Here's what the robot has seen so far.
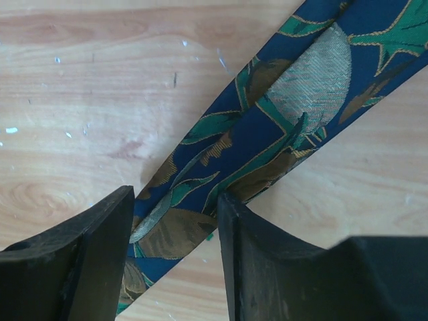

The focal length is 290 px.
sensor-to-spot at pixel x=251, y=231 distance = 3.5 in.
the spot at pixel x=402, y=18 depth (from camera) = 4.5 in.
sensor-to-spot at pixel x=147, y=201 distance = 6.0 in.
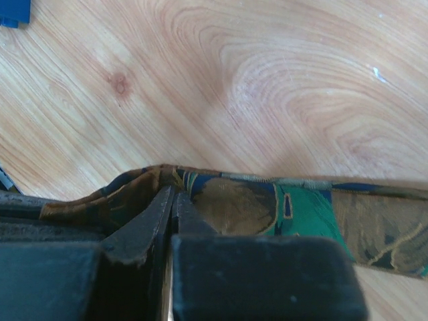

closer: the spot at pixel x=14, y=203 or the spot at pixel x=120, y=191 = The spot at pixel x=14, y=203.
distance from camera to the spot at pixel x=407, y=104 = 4.9 in.
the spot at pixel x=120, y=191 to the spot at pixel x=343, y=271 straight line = 4.0 in.
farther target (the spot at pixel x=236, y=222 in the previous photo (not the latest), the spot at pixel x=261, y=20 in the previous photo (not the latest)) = The spot at pixel x=261, y=20 in the previous photo (not the latest).
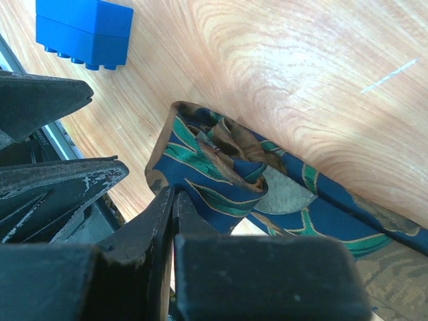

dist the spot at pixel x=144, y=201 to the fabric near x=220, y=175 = 4.6 in.
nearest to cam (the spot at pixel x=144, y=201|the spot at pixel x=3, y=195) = The spot at pixel x=3, y=195.
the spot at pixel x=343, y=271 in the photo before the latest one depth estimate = 1.3 in.
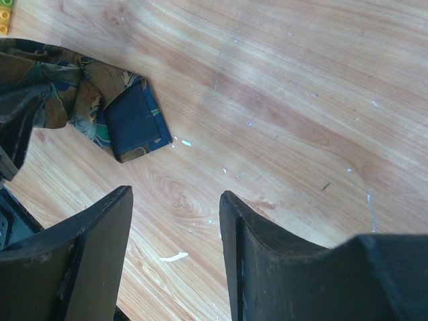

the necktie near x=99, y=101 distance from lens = 9.9 in.
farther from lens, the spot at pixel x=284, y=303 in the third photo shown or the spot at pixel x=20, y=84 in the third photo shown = The spot at pixel x=20, y=84 in the third photo shown.
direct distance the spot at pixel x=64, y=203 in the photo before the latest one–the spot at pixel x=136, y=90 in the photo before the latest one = 4.3 in.
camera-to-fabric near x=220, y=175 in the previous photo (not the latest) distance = 5.4 in.
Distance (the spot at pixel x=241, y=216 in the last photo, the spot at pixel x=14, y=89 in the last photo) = 8.2 in.
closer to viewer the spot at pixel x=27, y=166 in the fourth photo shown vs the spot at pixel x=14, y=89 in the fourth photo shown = The spot at pixel x=14, y=89 in the fourth photo shown.
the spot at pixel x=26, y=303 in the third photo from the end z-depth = 1.1 in.
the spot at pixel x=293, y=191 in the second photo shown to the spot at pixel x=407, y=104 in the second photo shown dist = 2.2 in.
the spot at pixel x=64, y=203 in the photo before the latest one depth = 5.0 in.
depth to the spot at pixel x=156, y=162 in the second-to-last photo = 5.9 in.
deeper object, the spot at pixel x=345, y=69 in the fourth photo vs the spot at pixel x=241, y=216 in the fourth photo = The spot at pixel x=345, y=69 in the fourth photo.
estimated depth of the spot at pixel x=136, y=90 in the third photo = 8.2 in.
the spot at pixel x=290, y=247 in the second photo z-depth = 1.3 in.
